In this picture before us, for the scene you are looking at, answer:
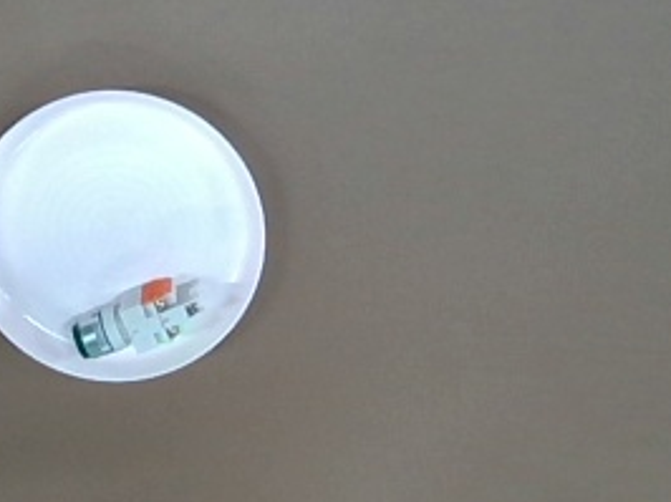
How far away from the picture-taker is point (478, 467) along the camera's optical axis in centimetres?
67.9

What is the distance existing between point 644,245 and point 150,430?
33.7cm

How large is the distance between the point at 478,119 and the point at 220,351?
0.22 m

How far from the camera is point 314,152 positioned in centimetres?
60.3

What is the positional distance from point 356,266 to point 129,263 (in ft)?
0.47

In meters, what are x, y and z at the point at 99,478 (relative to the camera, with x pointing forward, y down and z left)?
(0.645, 0.151, 0.158)

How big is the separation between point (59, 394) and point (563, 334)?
1.077ft

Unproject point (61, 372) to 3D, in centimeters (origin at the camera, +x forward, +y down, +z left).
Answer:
(61.9, 7.8, 17.7)

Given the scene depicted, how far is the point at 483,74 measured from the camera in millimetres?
604

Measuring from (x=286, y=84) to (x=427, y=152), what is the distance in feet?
0.32

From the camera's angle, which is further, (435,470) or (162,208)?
(435,470)

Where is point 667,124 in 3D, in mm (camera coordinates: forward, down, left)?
(629, -79, -200)

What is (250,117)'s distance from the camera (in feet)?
1.94

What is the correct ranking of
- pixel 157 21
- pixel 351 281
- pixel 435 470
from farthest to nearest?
pixel 435 470, pixel 351 281, pixel 157 21

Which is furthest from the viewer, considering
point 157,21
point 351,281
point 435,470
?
point 435,470

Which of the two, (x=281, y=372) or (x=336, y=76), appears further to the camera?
(x=281, y=372)

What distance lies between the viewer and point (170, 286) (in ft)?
1.96

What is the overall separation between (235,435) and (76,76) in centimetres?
25.5

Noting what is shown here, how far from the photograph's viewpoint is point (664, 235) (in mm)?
650

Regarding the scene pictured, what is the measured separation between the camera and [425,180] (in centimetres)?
61.8

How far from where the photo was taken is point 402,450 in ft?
2.19

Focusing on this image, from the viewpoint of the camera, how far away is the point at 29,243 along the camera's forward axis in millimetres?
588
